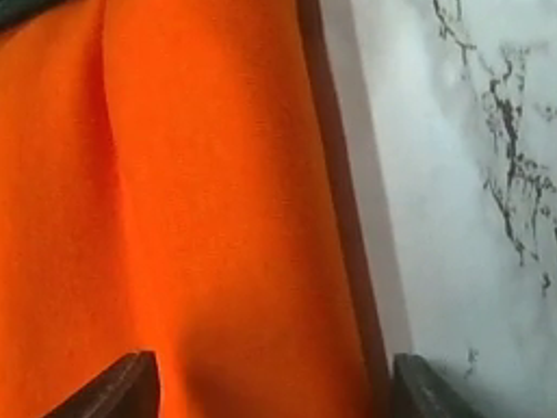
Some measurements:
Quick one: depth of the spot at pixel (462, 267)? Use a full sentence. -> The z-distance from the camera to the spot at pixel (462, 267) is 14.2 cm.
depth of the spot at pixel (549, 193)
Use a full sentence. -> The distance between the camera and the spot at pixel (549, 193) comes out to 13.1 cm.
Depth to the spot at pixel (14, 157), please. Use a full sentence. -> From where the picture was taken, the spot at pixel (14, 157) is about 17.6 cm away.
The spot at pixel (206, 403) is how far from the camera? Use a full sentence. -> The range from the camera to the spot at pixel (206, 403) is 15.3 cm.
